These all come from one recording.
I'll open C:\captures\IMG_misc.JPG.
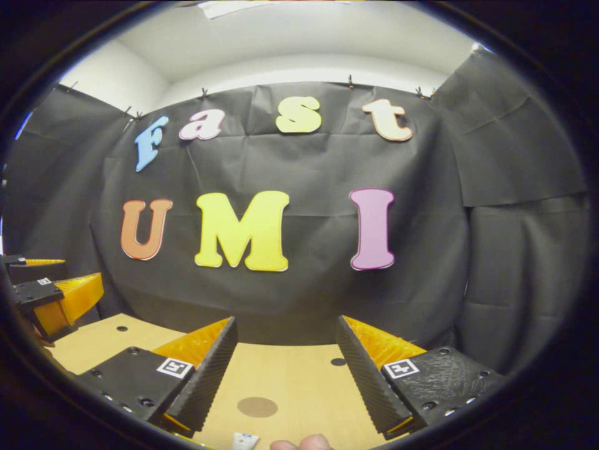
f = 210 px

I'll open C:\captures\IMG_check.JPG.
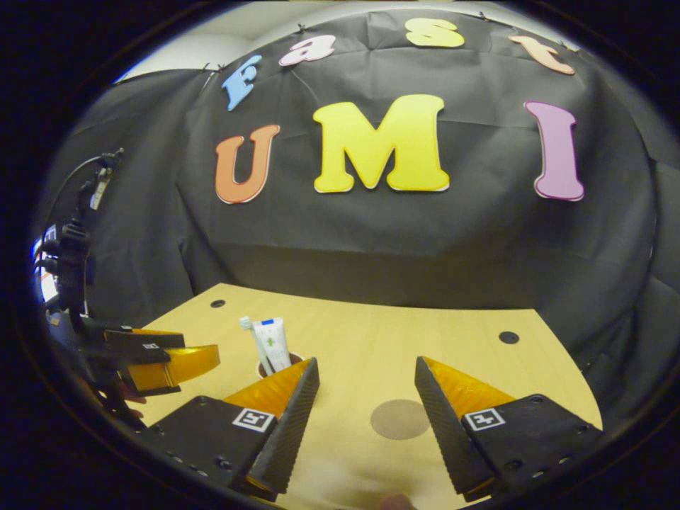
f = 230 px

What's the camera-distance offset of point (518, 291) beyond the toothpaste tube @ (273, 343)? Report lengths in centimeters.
16.8
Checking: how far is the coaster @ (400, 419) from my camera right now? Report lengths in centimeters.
24.3
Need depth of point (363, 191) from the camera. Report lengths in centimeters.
57.4
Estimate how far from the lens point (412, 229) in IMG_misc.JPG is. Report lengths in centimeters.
67.7
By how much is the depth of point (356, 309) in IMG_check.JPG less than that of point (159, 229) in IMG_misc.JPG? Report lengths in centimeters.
10.1
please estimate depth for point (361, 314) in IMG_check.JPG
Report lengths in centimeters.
56.7
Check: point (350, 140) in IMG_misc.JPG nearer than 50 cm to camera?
No
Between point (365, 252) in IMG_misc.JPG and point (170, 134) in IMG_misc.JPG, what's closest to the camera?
point (365, 252) in IMG_misc.JPG
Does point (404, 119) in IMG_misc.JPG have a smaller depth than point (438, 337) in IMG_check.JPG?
No
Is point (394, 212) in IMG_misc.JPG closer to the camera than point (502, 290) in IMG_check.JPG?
No
